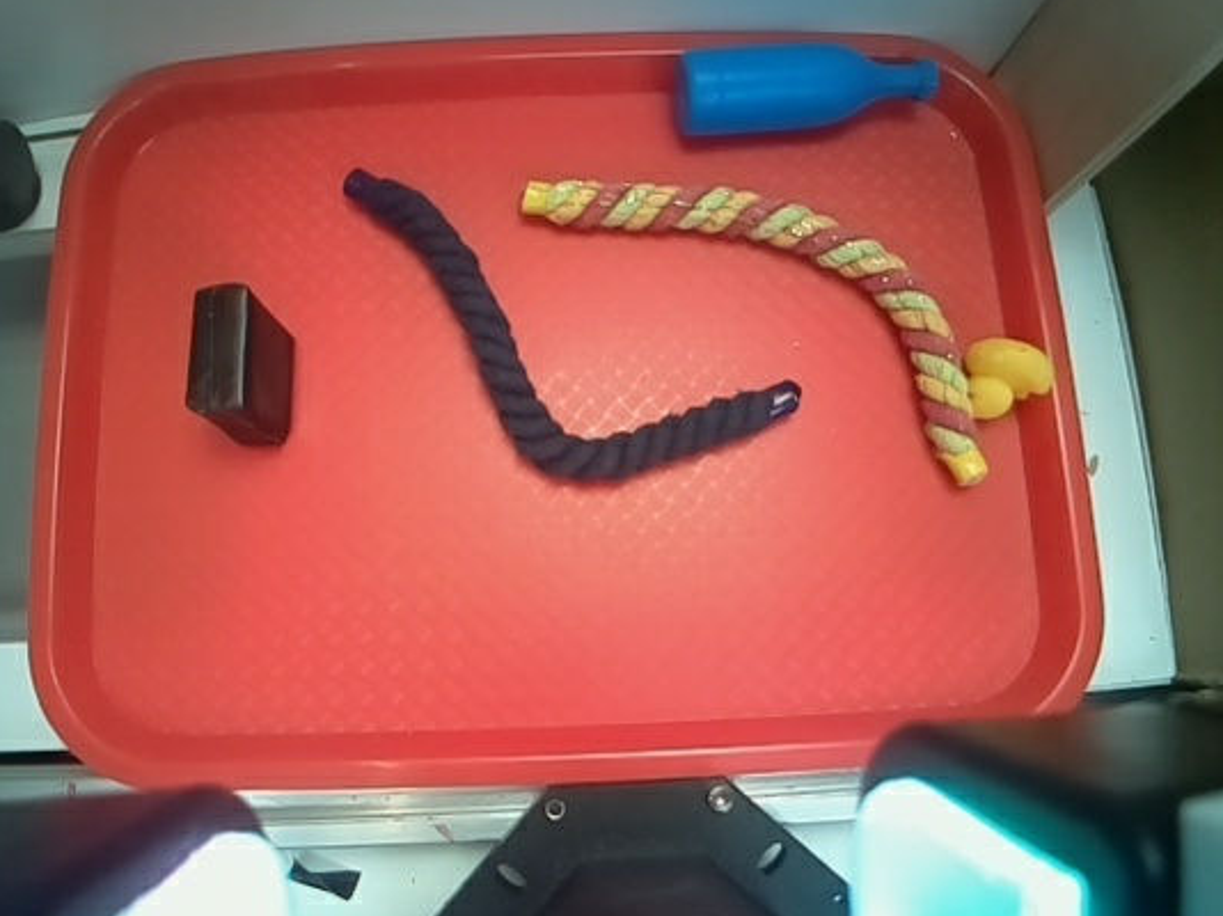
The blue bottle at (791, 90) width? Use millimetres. Close to 33 mm.
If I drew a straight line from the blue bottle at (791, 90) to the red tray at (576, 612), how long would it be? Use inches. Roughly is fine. Looks like 9 in.
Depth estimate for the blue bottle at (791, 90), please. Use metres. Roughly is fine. The camera is 0.30 m from the blue bottle at (791, 90).
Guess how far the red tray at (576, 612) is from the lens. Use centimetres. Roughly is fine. Close to 30 cm.
